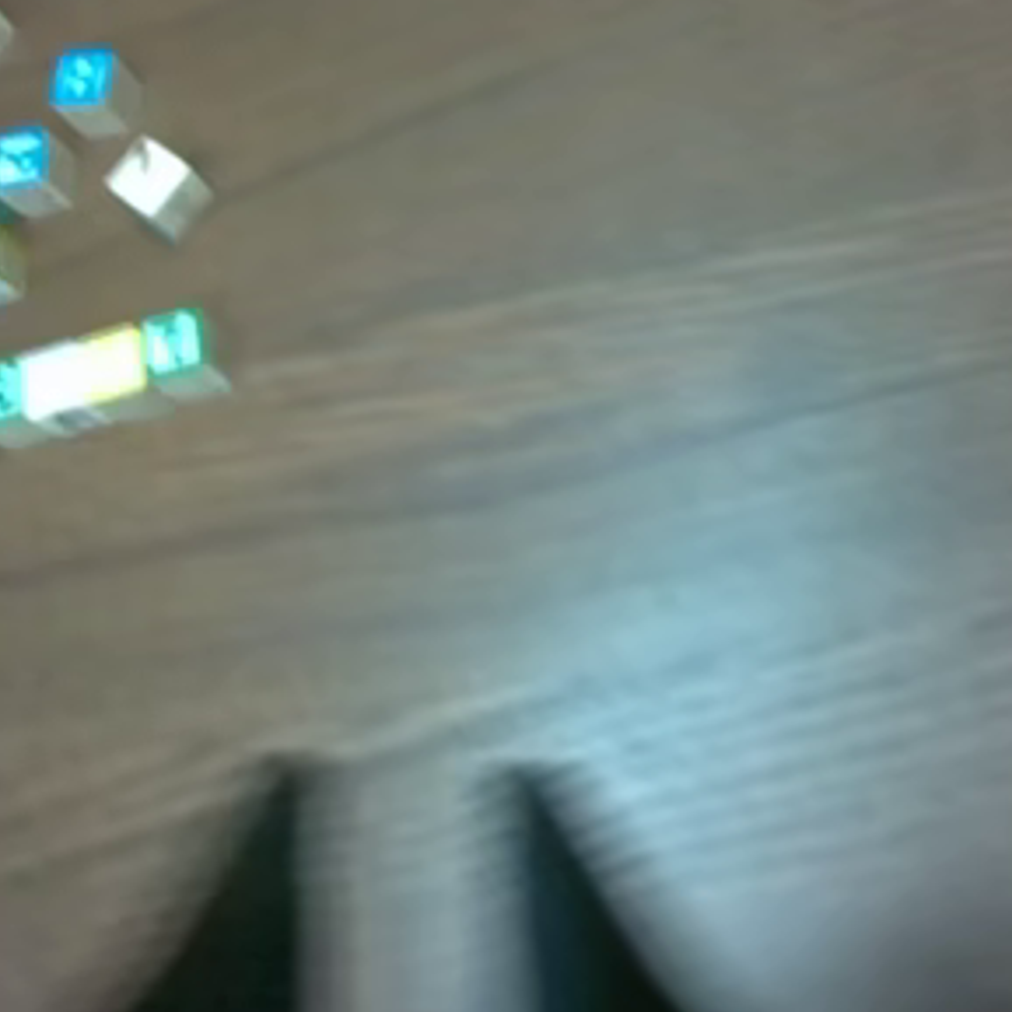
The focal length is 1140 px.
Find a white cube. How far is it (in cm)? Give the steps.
Location: (155, 180)
Edges: (122, 156), (195, 217)
Apparent size = sqrt((195 - 122)^2 + (217 - 156)^2) = 95 px
Actual size ≈ 4.4 cm
Depth = focal length * actual size / apparent size = 1140 * 4.4 / 95 = 52.8 cm
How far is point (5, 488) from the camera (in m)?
0.533
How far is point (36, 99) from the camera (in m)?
0.607
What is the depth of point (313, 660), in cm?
46.6
